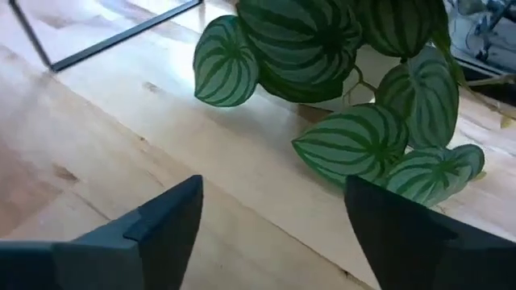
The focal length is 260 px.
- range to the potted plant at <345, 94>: 6 in.
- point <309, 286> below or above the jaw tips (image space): Below.
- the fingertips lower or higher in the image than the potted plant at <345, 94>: Lower.
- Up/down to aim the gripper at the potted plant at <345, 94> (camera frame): Up.
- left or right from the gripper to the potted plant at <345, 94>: Right.
